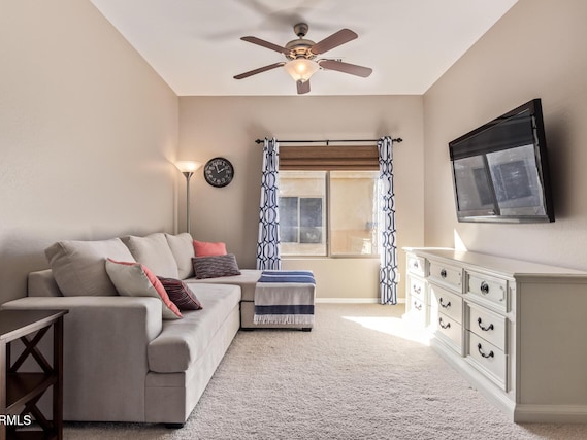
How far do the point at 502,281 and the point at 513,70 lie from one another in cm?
185

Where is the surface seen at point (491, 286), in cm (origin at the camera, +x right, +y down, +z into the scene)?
(125, 42, 234)

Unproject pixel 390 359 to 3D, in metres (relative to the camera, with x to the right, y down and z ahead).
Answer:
(0.78, 1.12, 2.96)

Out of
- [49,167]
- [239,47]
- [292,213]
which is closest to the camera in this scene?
[49,167]

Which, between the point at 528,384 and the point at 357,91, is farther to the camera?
the point at 357,91

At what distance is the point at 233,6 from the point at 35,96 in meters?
1.61

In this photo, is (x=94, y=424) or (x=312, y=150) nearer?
(x=94, y=424)

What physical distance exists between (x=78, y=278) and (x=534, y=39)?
3.52 meters

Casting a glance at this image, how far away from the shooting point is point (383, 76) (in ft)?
14.4

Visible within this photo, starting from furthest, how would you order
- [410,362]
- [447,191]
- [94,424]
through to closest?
[447,191] > [410,362] > [94,424]

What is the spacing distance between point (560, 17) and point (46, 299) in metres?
3.65

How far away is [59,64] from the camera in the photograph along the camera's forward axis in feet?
8.20

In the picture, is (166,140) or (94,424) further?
(166,140)

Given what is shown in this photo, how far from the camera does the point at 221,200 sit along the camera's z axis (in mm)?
5075

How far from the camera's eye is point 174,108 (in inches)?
194

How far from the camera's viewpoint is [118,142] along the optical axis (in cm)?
331

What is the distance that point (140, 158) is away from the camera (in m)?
3.83

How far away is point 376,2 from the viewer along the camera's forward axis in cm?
290

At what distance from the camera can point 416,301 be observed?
12.2ft

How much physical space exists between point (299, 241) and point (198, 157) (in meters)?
1.83

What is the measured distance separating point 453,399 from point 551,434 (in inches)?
19.9

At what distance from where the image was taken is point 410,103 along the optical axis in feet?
16.6

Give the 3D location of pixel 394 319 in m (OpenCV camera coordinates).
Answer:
(1.12, 1.11, 4.12)
